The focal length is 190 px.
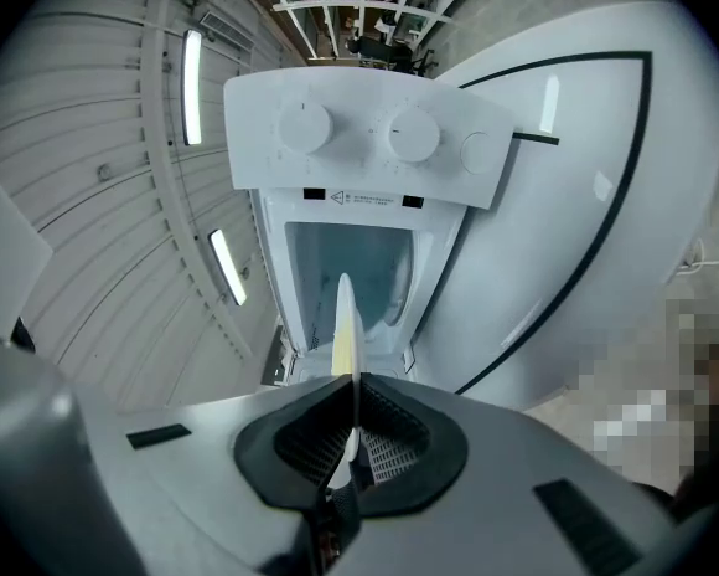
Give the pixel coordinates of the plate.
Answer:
[345, 328]

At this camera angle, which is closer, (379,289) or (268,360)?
(379,289)

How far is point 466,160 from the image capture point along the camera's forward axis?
0.12m

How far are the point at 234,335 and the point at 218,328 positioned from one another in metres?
0.32

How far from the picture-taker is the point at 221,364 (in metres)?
2.40

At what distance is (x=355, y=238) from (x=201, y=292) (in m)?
2.56

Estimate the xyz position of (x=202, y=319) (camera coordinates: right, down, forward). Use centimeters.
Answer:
(-209.9, 42.5, 206.4)

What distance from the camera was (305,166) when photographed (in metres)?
0.13

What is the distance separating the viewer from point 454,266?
0.24 meters

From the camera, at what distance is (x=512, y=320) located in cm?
14.1

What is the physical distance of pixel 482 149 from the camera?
11.4 centimetres

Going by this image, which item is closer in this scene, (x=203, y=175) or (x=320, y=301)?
(x=320, y=301)

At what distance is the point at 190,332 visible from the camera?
181.8 centimetres

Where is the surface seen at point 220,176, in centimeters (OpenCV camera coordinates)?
(-196.2, -156.3, 204.9)

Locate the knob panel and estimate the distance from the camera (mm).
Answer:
(373,142), 116 mm

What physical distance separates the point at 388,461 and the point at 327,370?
28.6cm

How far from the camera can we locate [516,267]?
0.452 feet

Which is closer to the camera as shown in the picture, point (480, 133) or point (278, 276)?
point (480, 133)

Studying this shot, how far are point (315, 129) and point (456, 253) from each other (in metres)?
0.22
